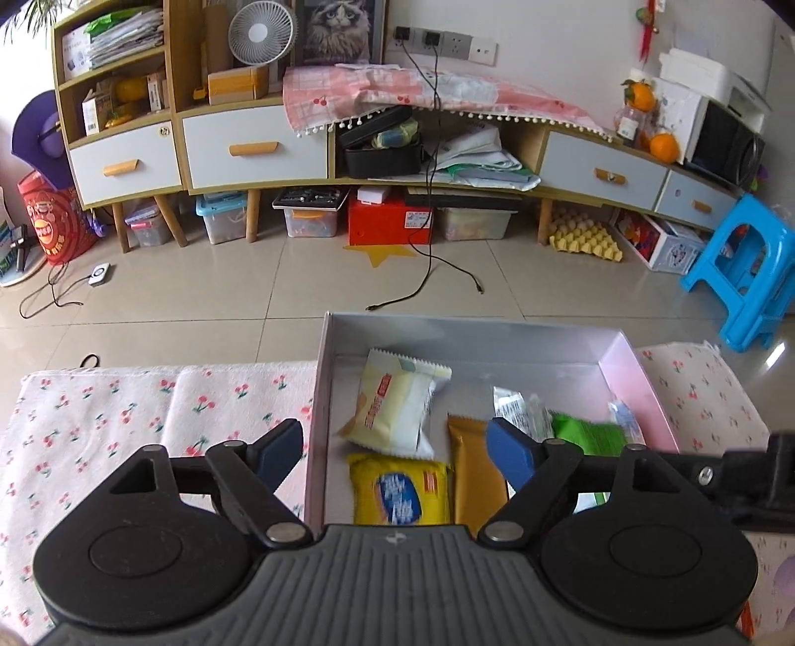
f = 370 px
### Turning the picture a quarter turn counterclockwise, is the green pack near [592, 435] then below or above the cream pack near [393, 403]?
Above.

### If a spotlight crossed the photo starting at the left edge, would it light the green pack near [592, 435] before or after lighting the centre?
After.

